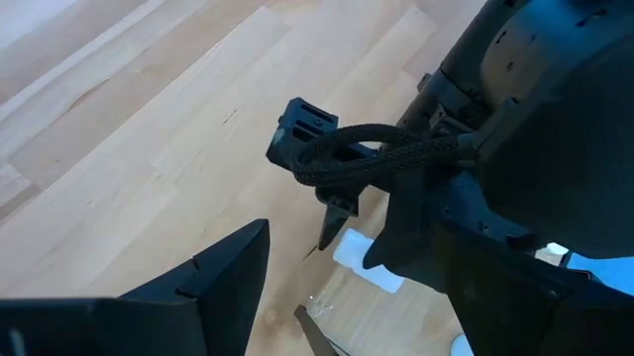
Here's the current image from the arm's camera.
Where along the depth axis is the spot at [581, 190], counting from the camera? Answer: 0.092 metres, roughly.
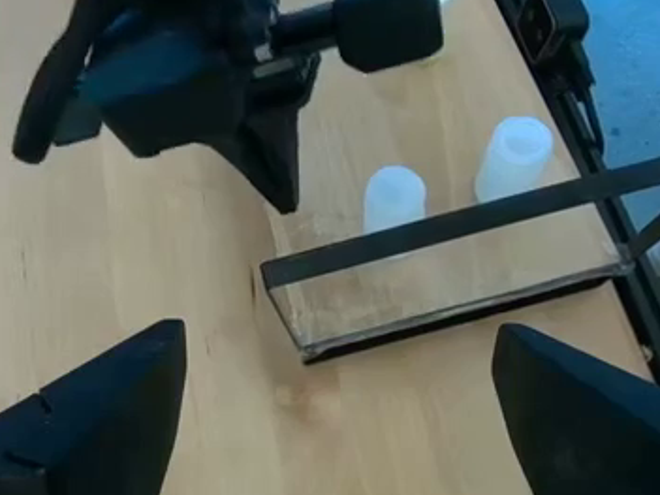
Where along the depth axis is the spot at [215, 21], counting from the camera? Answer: 0.204 metres, roughly.
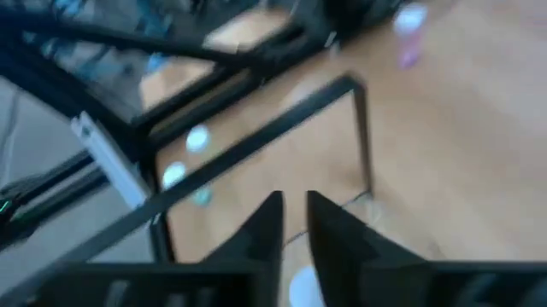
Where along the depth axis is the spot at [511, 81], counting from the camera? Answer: 0.287 metres, roughly.
